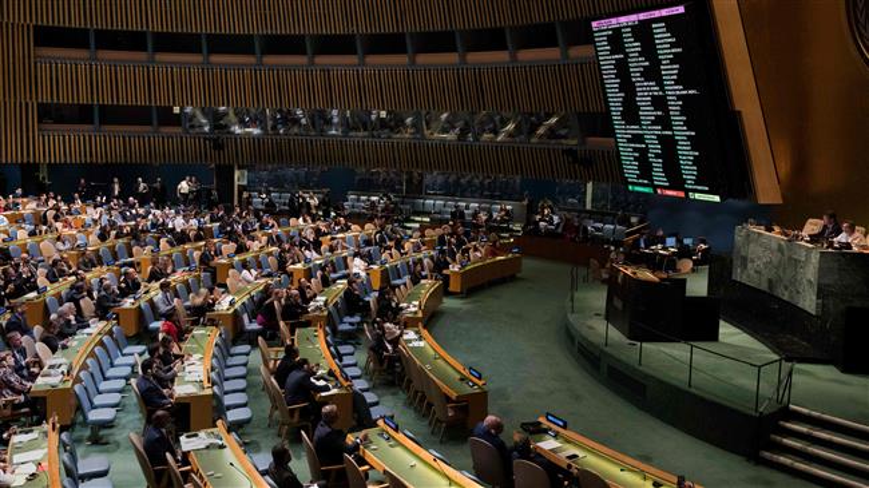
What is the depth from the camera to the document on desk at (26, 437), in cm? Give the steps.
Edges: (11, 439), (38, 435)
Physical size across the view ≈ 25.3 cm
Apparent size = √((38 − 11)² + (439 − 435)²) = 27 px
Focal length ≈ 810 px
Depth = focal length × physical size / apparent size = 810 × 25.3 / 27 = 759.0 cm
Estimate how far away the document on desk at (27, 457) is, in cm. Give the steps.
Edges: (12, 458), (46, 454)
Physical size across the view ≈ 29.5 cm
Apparent size = √((46 − 12)² + (458 − 454)²) = 34 px
Depth = focal length × physical size / apparent size = 810 × 29.5 / 34 = 702.8 cm
